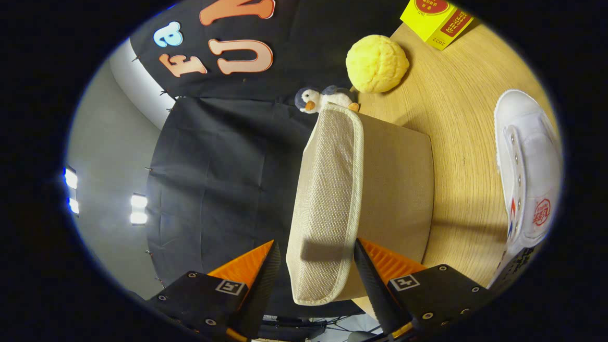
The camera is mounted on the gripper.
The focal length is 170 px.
Input: I want the one farther from the camera, pixel (x=433, y=91) or the small penguin plush at (x=321, y=100).
Output: The small penguin plush at (x=321, y=100).
Input: For pixel (x=405, y=278) and the yellow spongy ball at (x=376, y=63), which is farther from the camera?
Output: The yellow spongy ball at (x=376, y=63).
Input: Is the beige fabric storage box at (x=398, y=186) nearer to the camera than pixel (x=283, y=197), or the other way round?
Output: The beige fabric storage box at (x=398, y=186).
Input: How far does pixel (x=269, y=235) lie from the point of view of this shot?
Output: 0.977 m.
